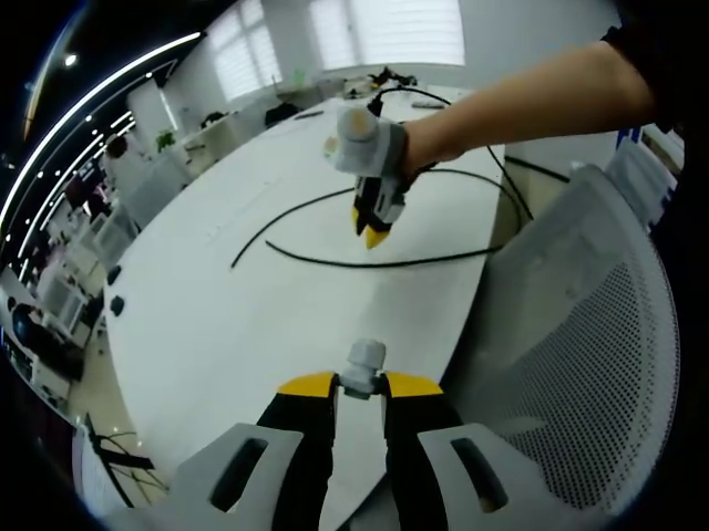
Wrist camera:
(1) Which is closer to the camera if you compare the point at (403, 69) and the point at (257, 370)? Format: JSON
Solution: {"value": "point at (257, 370)"}
(2) Tell me the distance from the camera to the point at (402, 94). (in centimeters) Format: JSON
Solution: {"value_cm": 115.3}
(3) What depth does the camera see the point at (228, 97) at? (in centimeters) Format: JSON
Solution: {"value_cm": 254.4}
(4) What's the camera's distance to the point at (230, 241)? (in centimeters) Format: JSON
Solution: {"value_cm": 48.1}
(5) From this vantage point, how far off is the tabletop at (221, 332)? (in centimeters) Format: JSON
Solution: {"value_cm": 33.8}
(6) Find out if the point at (397, 200) is farther than 20 centimetres from the camera
Format: JSON
Solution: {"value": true}
(7) What's the distance to the point at (296, 355) from the camera position? (in centimeters) Format: JSON
Solution: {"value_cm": 30.0}
(8) How far apart, point to point, are the tabletop at (221, 332) and the point at (397, 200)? (in centimeters) Format: JSON
Solution: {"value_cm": 34.3}
